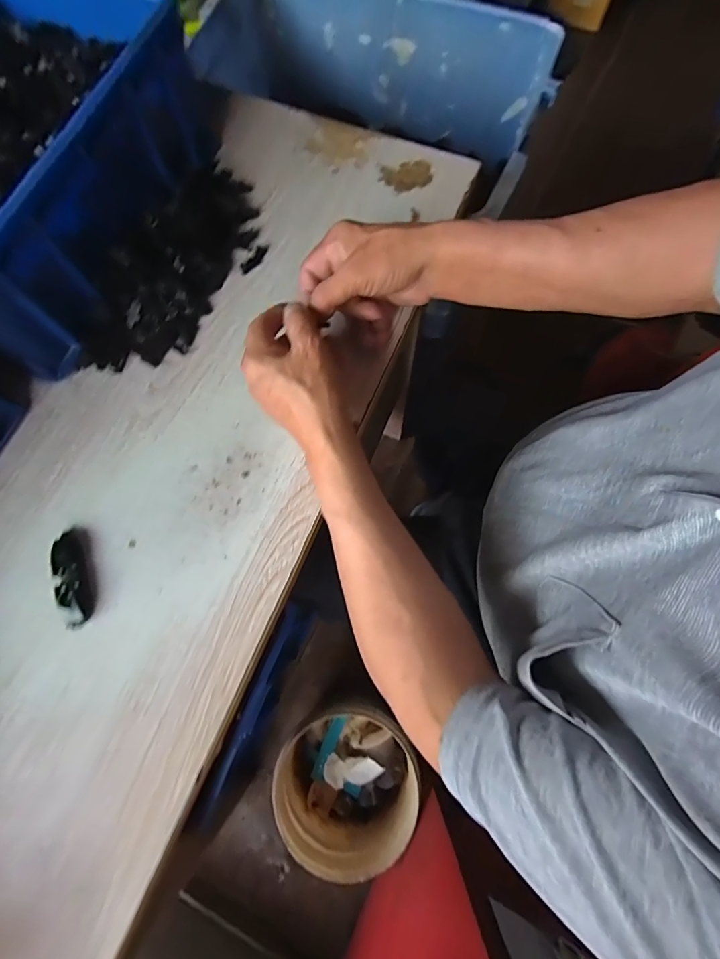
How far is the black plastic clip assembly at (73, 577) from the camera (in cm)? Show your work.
Edges: (67, 530), (80, 626)
True size ≈ 8.1 cm
Apparent size = √((80 − 67)² + (626 − 530)²) = 97 px
Focal length ≈ 430 px
Distance = focal length × true size ÷ apparent size = 430 × 8.1 ÷ 97 = 35.9 cm
